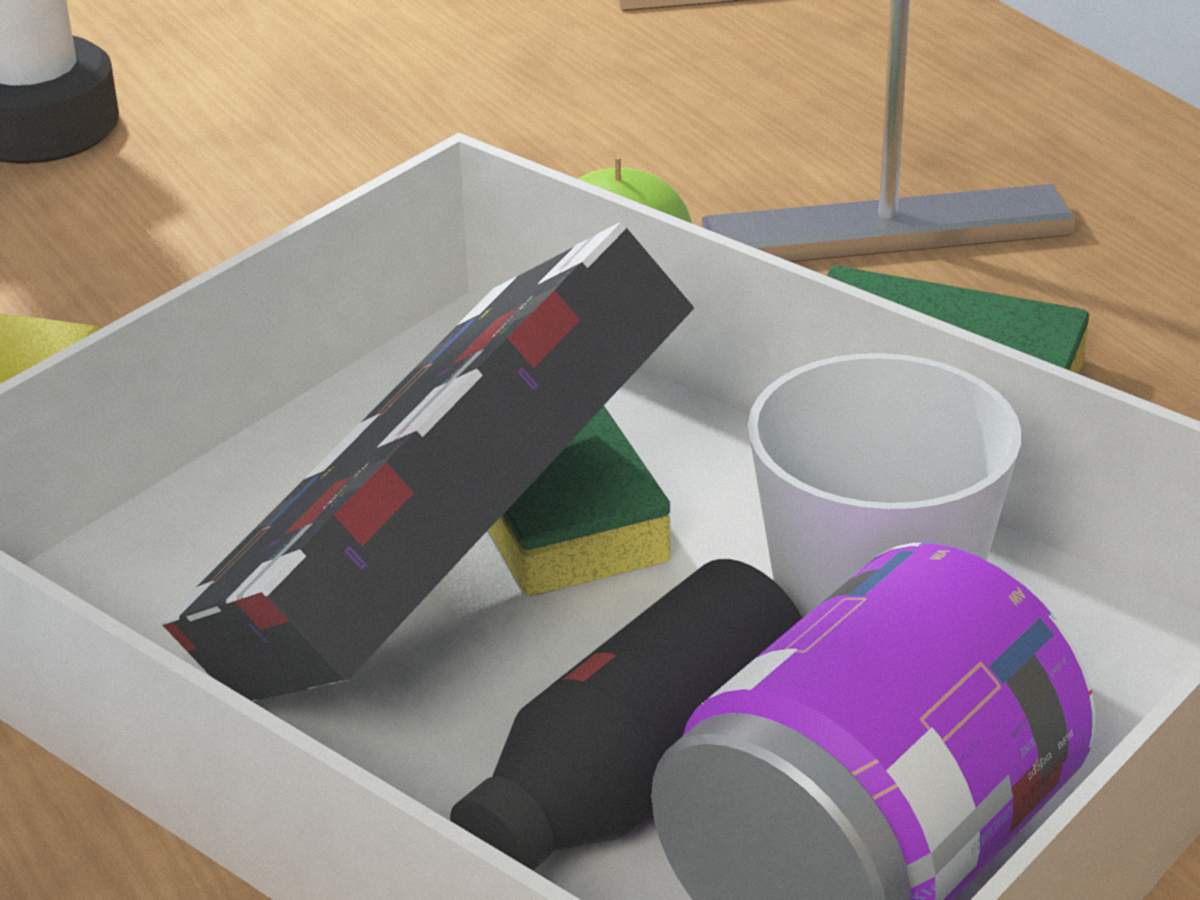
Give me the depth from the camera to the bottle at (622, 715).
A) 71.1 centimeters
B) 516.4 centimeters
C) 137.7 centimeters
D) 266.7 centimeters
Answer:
A) 71.1 centimeters
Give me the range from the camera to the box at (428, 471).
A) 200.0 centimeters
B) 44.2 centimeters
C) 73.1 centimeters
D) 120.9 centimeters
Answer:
C) 73.1 centimeters
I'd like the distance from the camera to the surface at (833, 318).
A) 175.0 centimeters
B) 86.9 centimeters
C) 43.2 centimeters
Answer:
B) 86.9 centimeters
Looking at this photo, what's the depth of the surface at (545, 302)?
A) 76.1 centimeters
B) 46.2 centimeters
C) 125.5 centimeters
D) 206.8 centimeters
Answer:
A) 76.1 centimeters
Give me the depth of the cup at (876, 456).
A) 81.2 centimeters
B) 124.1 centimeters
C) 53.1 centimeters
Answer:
A) 81.2 centimeters
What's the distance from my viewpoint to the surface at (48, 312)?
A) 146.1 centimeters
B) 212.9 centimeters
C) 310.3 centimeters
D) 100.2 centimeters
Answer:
D) 100.2 centimeters
